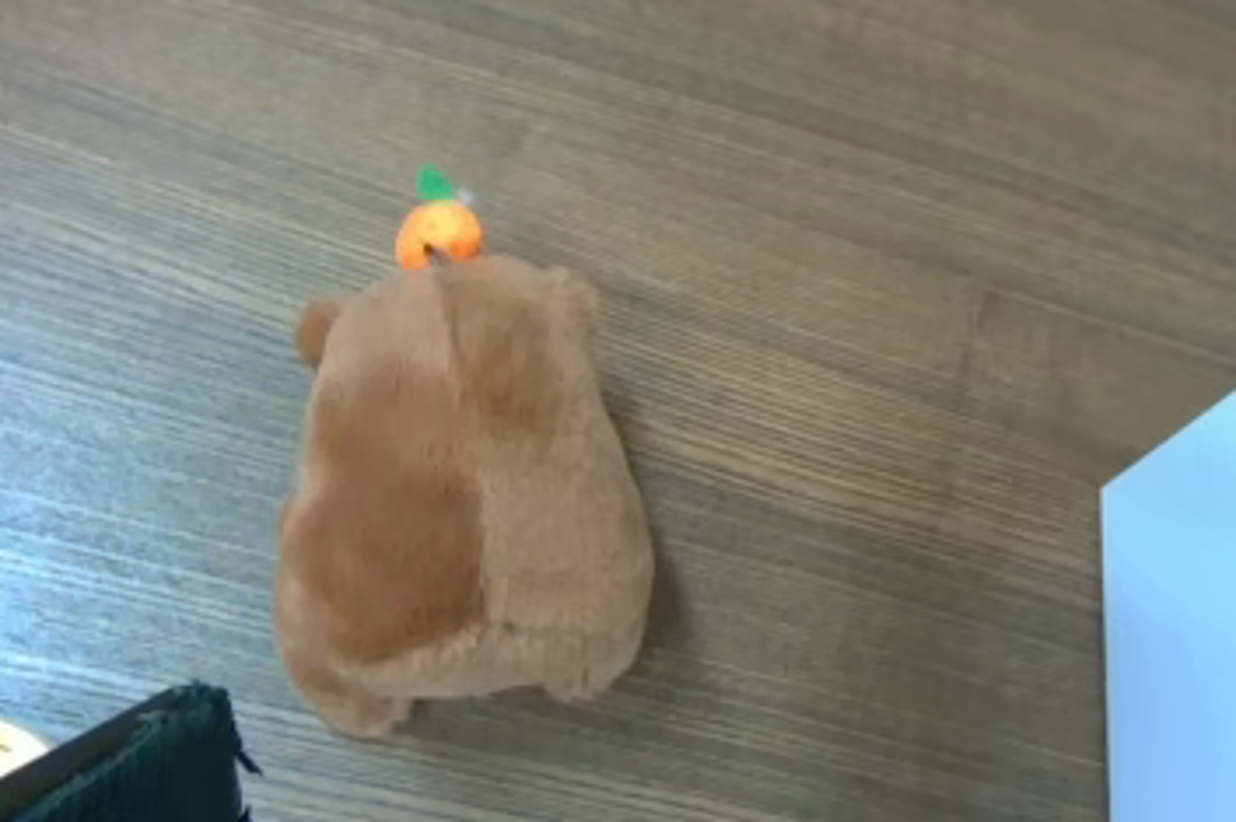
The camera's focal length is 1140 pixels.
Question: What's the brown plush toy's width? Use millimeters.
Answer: around 68 millimeters

